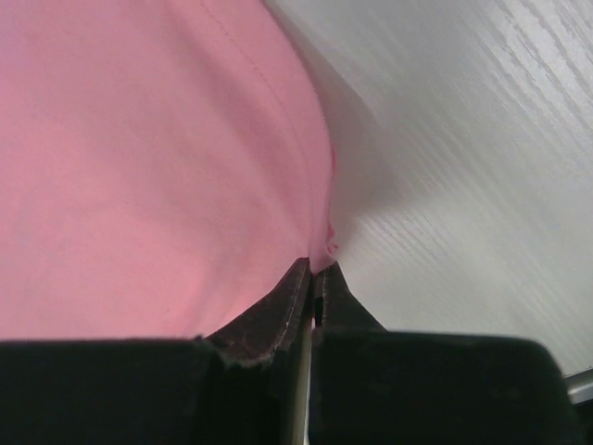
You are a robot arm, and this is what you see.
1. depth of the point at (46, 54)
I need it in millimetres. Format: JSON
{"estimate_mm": 173}
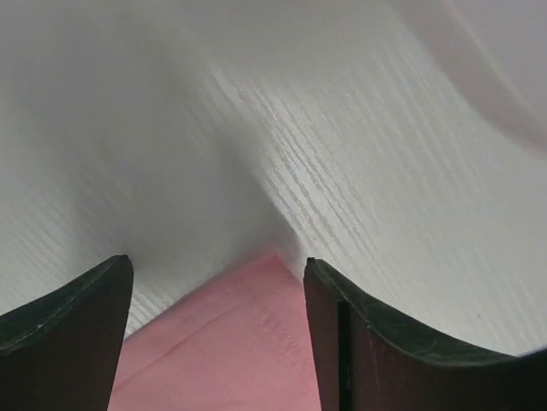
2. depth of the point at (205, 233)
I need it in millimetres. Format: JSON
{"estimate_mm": 153}
